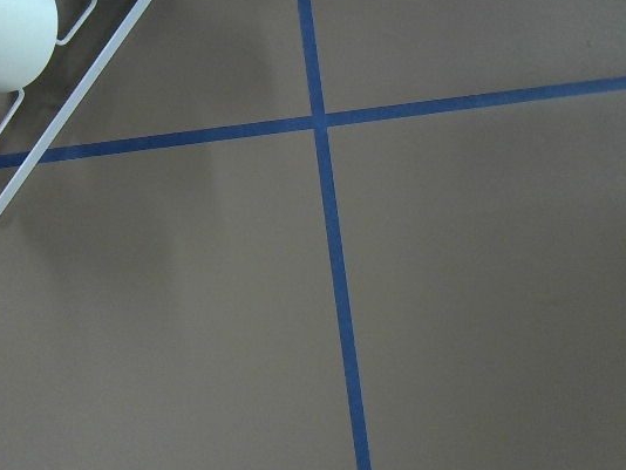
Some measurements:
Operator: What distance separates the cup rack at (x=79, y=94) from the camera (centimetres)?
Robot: 39.2 centimetres
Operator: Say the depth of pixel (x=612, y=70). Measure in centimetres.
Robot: 41.2 centimetres
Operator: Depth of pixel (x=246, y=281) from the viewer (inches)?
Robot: 15.5 inches
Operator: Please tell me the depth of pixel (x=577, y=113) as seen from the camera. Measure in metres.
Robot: 0.409 metres
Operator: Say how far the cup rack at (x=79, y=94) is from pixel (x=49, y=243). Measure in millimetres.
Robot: 111 millimetres
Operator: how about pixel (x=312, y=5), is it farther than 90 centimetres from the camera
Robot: no
